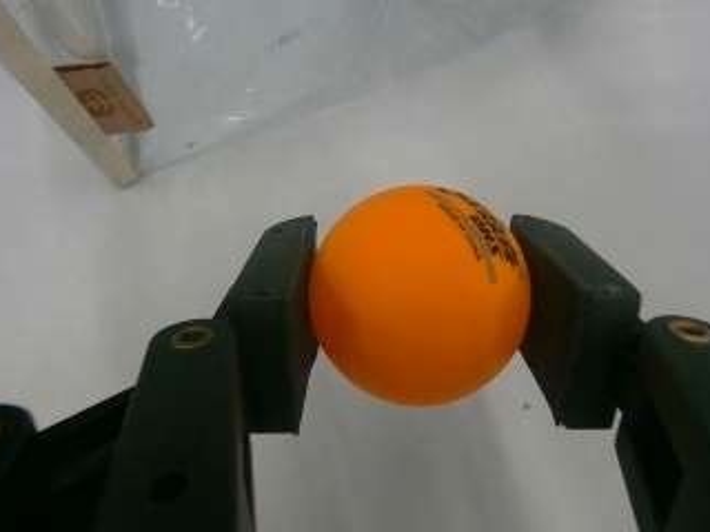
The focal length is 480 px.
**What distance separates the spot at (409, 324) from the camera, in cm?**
It's 8 centimetres away.

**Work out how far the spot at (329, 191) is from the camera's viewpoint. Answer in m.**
The depth is 0.19 metres.

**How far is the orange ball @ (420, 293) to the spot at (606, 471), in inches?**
Straight line: 4 inches.

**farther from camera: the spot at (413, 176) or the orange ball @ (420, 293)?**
The spot at (413, 176), by depth.

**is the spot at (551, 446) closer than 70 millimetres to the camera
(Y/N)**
N.

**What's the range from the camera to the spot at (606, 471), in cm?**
It's 14 centimetres away.

